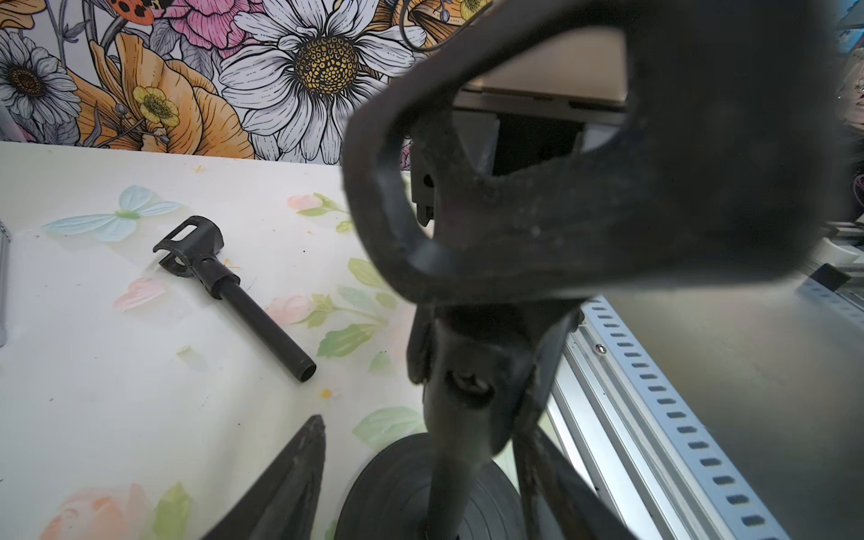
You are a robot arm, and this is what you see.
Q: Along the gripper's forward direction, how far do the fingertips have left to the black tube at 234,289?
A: It's 0.166 m.
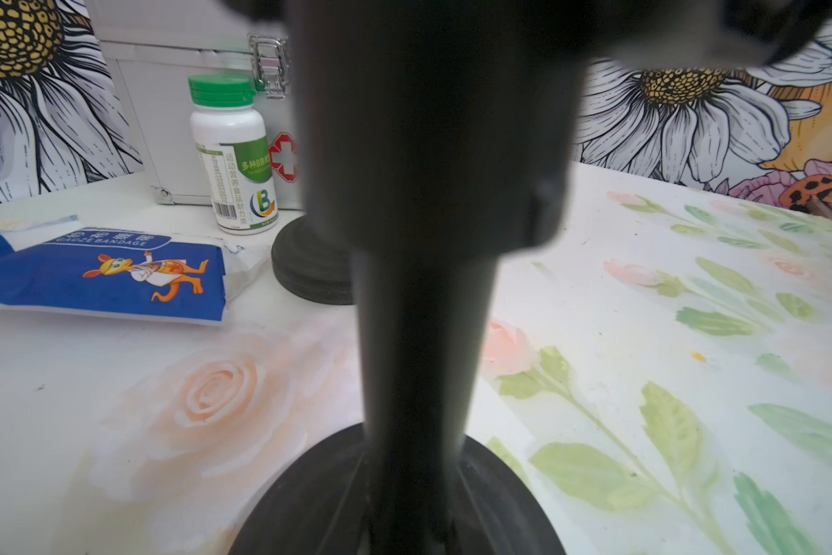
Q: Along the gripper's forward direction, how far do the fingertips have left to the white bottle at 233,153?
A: It's 0.199 m.
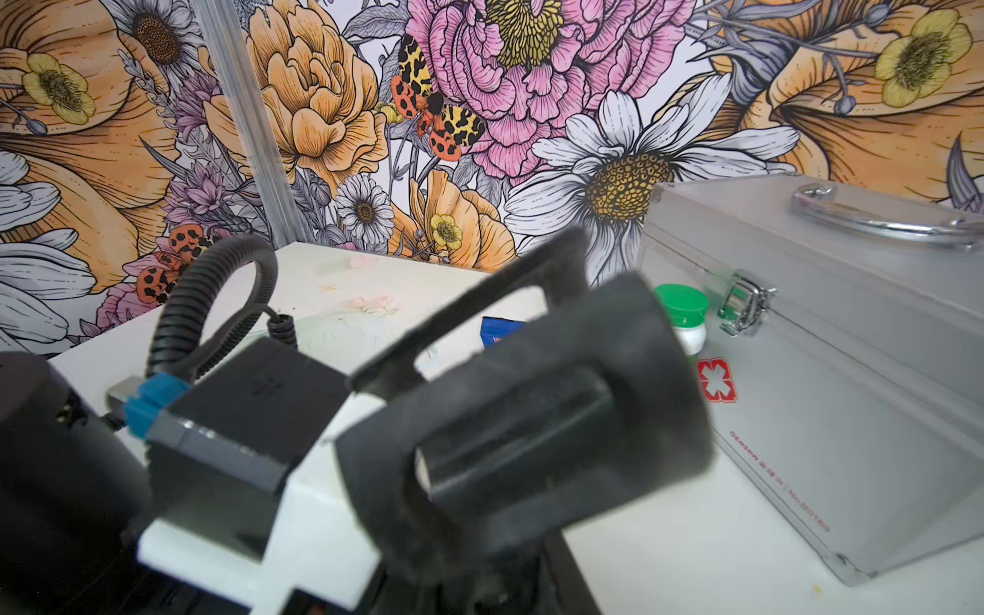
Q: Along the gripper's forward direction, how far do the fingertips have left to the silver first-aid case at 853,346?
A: It's 0.100 m.
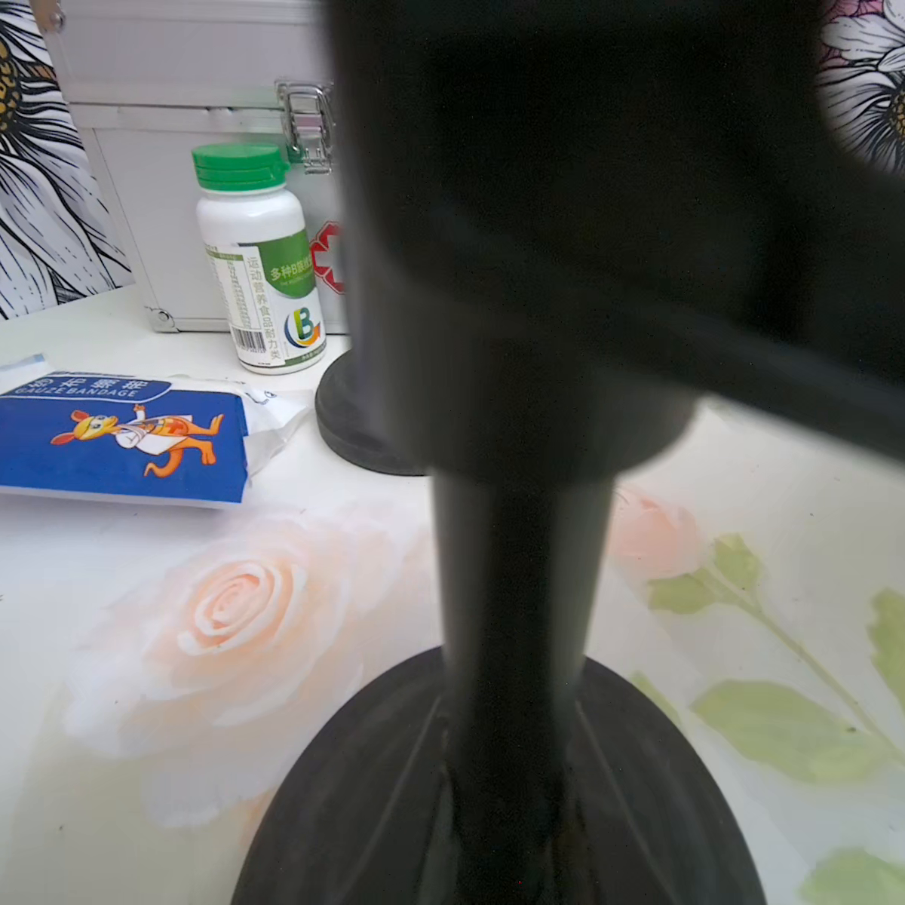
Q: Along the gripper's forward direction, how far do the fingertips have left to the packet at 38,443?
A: It's 0.107 m.
